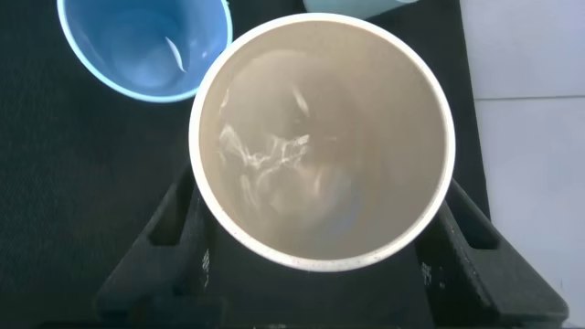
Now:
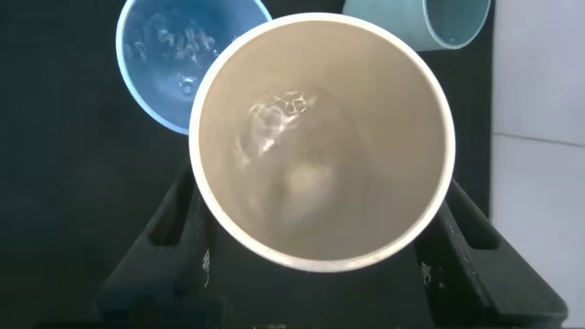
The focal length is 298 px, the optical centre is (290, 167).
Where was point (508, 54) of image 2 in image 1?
[476, 18]
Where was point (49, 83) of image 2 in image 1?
[14, 80]
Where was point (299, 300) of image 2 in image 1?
[298, 283]
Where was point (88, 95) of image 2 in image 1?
[55, 89]
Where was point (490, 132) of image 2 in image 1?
[473, 101]
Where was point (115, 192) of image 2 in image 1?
[94, 184]
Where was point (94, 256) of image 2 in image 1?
[80, 251]
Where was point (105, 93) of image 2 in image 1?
[72, 86]
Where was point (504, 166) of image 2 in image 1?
[490, 131]
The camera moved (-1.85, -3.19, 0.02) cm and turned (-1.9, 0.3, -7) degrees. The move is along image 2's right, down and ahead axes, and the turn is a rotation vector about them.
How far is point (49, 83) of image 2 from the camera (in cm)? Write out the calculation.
Match in image 1: (14, 80)
Lens distortion: small
Without the rotation = (14, 80) rotated by (1.9, -0.3, 7) degrees = (21, 35)
Parallax in y = 35 − 83 = -48 px
Pixels from centre = 35 − 167 = -132 px
Depth = (focal length × move down − pixels from centre × move ahead) / parallax = (298 × (-3.19) − (-132) × 0.02) / (-48) = (-950.62 − (-2.64)) / (-48) = -947.98 / (-48) = 19.7 cm
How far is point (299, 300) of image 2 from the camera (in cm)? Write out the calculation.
Match in image 1: (298, 283)
Lens distortion: small
Without the rotation = (298, 283) rotated by (1.9, -0.3, 7) degrees = (283, 272)
Parallax in y = 272 − 300 = -28 px
Pixels from centre = 272 − 167 = 105 px
Depth = (focal length × move down − pixels from centre × move ahead) / parallax = (298 × (-3.19) − 105 × 0.02) / (-28) = (-950.62 − 2.1) / (-28) = -952.72 / (-28) = 34.0 cm
